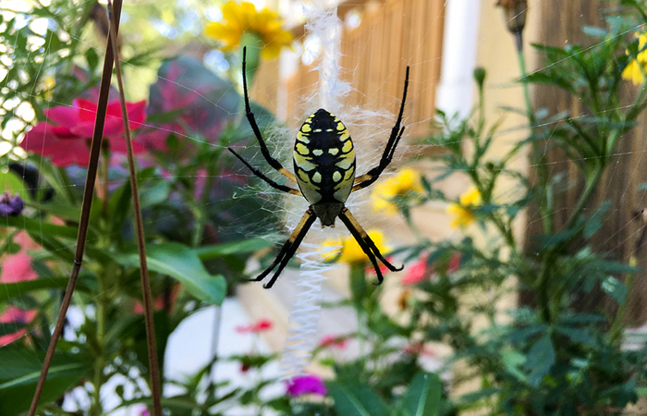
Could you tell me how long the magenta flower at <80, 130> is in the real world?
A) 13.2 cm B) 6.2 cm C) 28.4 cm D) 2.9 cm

B) 6.2 cm

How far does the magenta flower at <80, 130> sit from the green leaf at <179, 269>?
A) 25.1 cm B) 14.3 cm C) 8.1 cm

C) 8.1 cm

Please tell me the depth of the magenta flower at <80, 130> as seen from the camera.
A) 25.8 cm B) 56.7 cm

A) 25.8 cm

